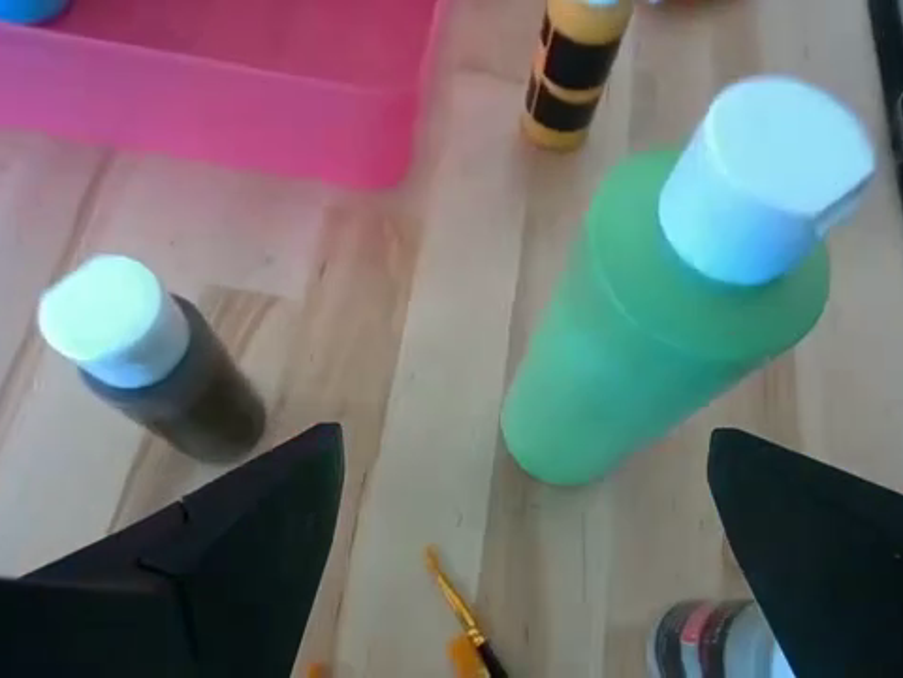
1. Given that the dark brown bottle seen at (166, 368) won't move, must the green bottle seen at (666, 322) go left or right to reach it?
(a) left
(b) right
a
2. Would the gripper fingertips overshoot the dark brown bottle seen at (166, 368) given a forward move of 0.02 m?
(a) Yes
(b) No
b
